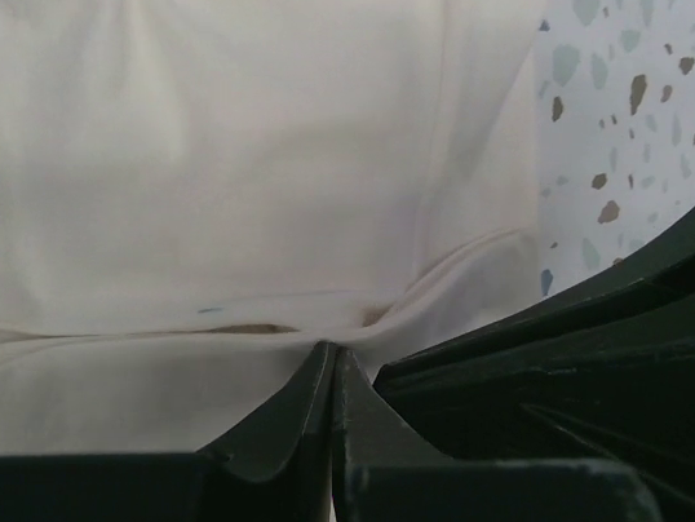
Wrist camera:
<question>How much is the distance from the white shirt at (238, 150) to the surface at (494, 439)?
A. 11.0 cm B. 5.8 cm C. 20.8 cm</question>
<answer>A</answer>
<question>The surface at (92, 195) — depth?
A. 13.8 cm B. 23.4 cm</question>
<answer>A</answer>
<question>Estimate the camera's range to the white shirt at (238, 150).
A. 15.7 cm B. 3.5 cm C. 9.5 cm D. 5.7 cm</question>
<answer>A</answer>
<question>What's the depth of the surface at (375, 318) in this frame?
A. 17.8 cm B. 26.4 cm C. 58.4 cm D. 39.3 cm</question>
<answer>A</answer>
